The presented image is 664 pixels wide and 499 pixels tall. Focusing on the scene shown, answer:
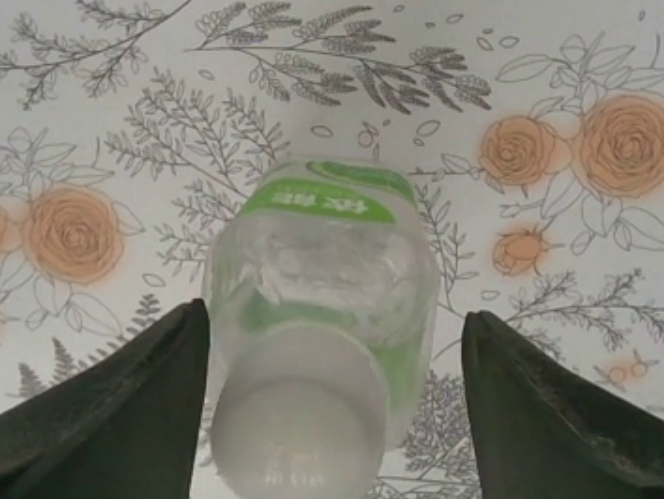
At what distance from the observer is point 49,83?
27.6 centimetres

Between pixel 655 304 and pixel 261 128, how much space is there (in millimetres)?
169

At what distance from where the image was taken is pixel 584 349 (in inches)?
11.64

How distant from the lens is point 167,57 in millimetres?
271

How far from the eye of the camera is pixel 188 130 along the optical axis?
10.95 inches

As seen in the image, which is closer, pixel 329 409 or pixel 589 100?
pixel 329 409

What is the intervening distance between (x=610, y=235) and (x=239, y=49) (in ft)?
0.516

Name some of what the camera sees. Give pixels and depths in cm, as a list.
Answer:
- green-tinted bottle [310, 280]: 15.6 cm
- whitish cap [295, 428]: 13.4 cm

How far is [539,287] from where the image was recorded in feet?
0.948

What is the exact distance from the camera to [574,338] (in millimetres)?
294

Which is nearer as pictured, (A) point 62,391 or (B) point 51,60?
(A) point 62,391

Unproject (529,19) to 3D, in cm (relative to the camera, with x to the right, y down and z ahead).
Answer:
(7.1, -8.3, 26.1)

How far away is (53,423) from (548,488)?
0.059 metres

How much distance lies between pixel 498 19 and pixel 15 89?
18.1 centimetres

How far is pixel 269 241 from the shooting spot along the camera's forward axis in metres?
0.167

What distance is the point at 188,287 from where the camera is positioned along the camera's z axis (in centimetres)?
29.6

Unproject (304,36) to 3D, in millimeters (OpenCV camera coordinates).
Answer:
(-10, -78, 267)

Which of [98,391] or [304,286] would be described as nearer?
[98,391]
